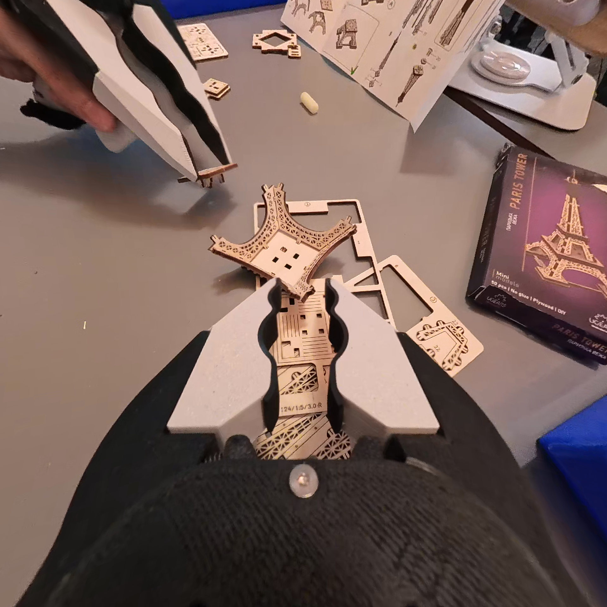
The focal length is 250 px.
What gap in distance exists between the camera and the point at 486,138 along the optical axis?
0.911 ft

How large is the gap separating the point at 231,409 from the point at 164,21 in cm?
25.8

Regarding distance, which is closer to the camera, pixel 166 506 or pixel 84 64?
pixel 166 506

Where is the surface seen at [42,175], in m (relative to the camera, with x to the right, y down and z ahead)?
(-0.219, -0.107, 0.213)

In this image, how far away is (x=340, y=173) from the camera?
0.786 feet

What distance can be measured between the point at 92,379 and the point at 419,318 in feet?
0.692

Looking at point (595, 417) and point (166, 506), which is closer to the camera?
point (166, 506)

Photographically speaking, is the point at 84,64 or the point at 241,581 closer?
the point at 241,581

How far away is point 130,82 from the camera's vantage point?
145mm

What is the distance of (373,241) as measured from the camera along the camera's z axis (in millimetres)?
207

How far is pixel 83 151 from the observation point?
9.03 inches

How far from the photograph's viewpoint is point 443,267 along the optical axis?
7.88 inches

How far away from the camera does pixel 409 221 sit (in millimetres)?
219

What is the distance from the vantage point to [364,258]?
0.653 feet

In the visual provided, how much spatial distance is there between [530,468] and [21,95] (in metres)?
0.526

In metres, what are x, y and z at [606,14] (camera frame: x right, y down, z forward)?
(0.219, -0.209, 0.184)

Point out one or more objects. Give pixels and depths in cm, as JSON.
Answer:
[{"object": "pale pellet", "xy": [309, 103], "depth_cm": 27.2}, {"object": "instruction sheet", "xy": [394, 42], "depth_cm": 27.3}, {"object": "plate", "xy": [215, 171], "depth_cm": 17.7}, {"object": "purple model box", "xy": [542, 262], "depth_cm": 18.5}, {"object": "white stand", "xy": [525, 82], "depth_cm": 32.0}]

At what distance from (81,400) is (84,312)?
0.184ft
